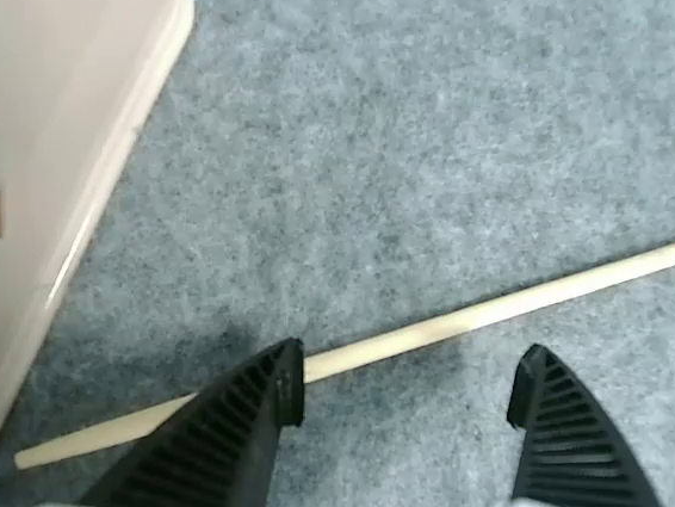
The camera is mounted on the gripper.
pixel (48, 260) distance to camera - 12.9 cm
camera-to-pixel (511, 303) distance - 13.9 cm
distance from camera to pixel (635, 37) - 15.9 cm
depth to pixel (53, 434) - 12.4 cm
